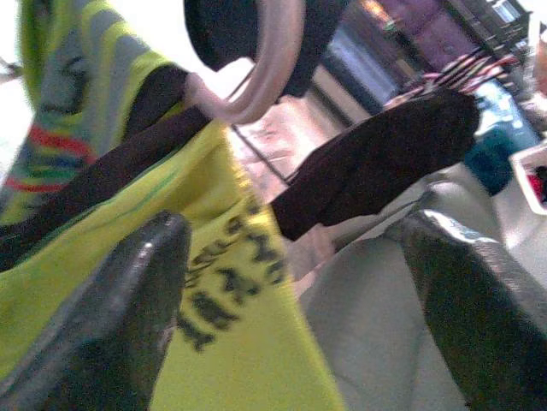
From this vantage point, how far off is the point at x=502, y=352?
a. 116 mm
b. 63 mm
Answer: b
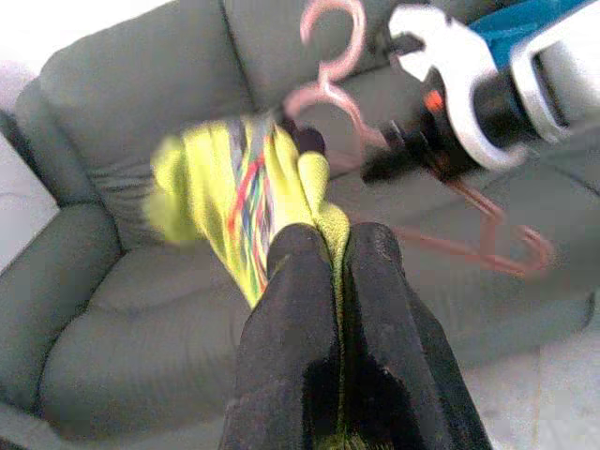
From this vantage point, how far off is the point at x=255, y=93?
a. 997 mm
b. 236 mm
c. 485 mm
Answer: a
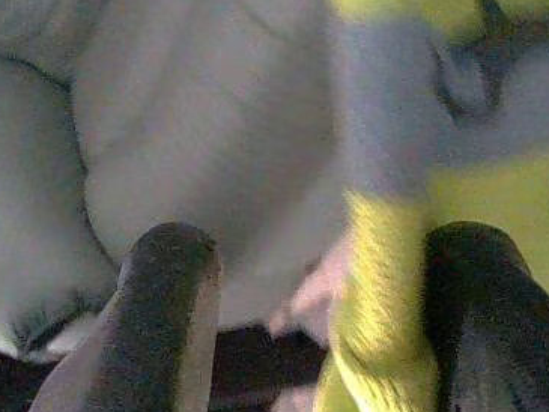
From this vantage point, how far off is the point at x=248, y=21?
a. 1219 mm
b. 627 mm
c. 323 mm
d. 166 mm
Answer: b
